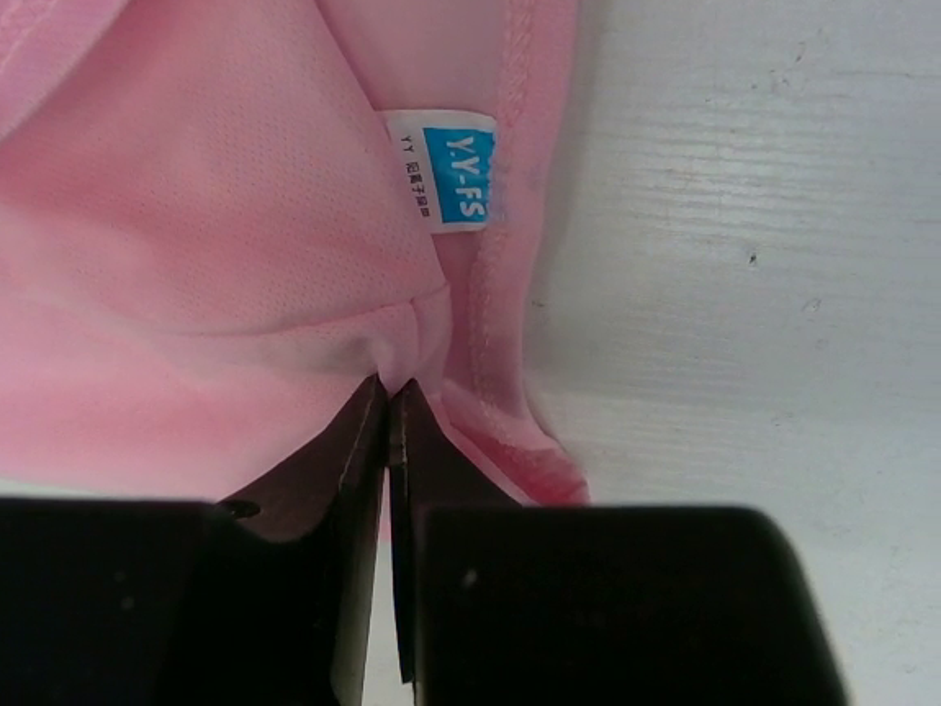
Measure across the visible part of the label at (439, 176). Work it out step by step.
Physical size ≈ 2.5 cm
Edges: (439, 110), (439, 233)
Size in pixels = 233 - 110 = 123 px
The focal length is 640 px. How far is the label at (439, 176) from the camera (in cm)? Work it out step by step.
Distance from the camera = focal length * physical size / size in pixels = 640 * 2.5 / 123 = 13.0 cm
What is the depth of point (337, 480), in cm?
8.8
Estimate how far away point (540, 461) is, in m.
0.16
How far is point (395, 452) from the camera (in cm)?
10.0
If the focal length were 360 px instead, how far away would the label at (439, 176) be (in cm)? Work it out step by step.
Distance from the camera = focal length * physical size / size in pixels = 360 * 2.5 / 123 = 7.3 cm
